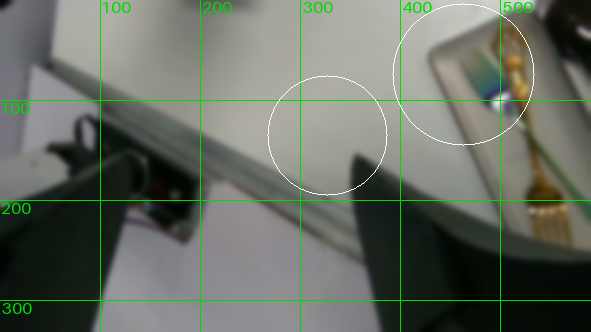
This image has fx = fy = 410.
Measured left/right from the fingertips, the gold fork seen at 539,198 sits 251 millimeters right.
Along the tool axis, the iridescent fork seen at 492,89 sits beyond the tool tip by 168 millimeters.
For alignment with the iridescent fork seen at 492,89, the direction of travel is right.
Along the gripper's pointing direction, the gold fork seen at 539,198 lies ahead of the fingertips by 90 millimeters.
